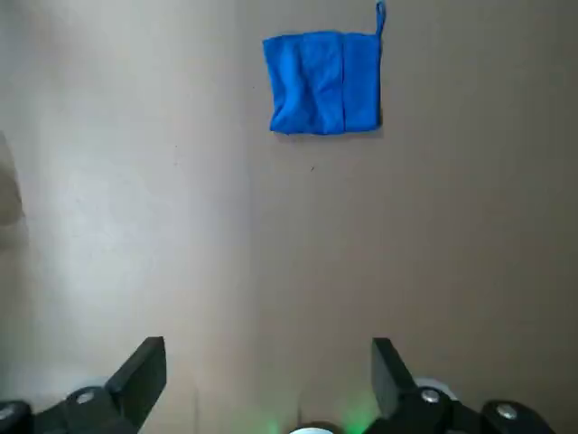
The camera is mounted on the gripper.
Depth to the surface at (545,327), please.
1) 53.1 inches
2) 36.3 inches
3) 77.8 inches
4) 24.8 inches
4) 24.8 inches
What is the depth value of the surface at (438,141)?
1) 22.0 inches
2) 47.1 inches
1) 22.0 inches
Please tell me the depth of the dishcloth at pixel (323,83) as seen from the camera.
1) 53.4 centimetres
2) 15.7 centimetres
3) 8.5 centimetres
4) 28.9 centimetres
1) 53.4 centimetres
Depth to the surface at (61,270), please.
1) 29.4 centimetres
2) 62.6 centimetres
2) 62.6 centimetres
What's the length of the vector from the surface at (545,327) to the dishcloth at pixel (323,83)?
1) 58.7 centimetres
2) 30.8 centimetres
1) 58.7 centimetres
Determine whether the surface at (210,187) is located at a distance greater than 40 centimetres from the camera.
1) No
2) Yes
2) Yes
